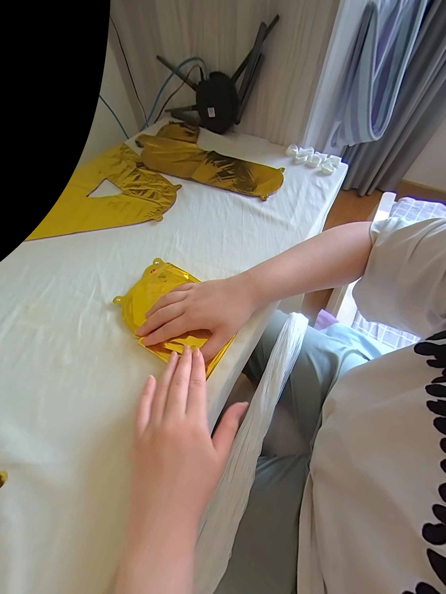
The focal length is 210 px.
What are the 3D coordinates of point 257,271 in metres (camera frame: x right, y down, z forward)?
(0.048, -0.036, 0.292)

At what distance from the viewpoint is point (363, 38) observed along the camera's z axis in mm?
513

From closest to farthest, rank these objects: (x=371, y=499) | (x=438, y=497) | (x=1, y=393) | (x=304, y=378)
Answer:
1. (x=438, y=497)
2. (x=371, y=499)
3. (x=1, y=393)
4. (x=304, y=378)

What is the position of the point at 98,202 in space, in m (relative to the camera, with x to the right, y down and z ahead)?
(-0.260, -0.197, 0.436)

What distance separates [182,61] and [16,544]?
88.6cm

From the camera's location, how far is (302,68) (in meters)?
0.43

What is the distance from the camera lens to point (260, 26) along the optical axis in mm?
392

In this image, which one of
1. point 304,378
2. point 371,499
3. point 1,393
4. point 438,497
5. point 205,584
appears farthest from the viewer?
point 304,378

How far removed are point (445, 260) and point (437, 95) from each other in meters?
1.35

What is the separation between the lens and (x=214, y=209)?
0.43 metres

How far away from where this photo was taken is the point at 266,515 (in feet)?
1.33

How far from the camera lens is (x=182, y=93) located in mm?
562

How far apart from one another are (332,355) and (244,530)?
1.189ft

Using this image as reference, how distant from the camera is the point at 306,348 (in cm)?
45.6

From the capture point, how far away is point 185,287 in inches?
12.11

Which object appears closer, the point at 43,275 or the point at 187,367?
the point at 187,367

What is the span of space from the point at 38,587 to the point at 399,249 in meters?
0.51

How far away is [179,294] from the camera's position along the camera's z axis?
29.4 cm

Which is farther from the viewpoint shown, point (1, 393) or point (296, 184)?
point (296, 184)

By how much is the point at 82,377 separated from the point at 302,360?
0.40 m

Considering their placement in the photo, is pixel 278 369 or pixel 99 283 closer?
pixel 99 283

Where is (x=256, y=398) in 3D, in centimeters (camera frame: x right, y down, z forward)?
(6.6, 19.8, 40.7)

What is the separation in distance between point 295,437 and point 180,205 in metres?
0.57
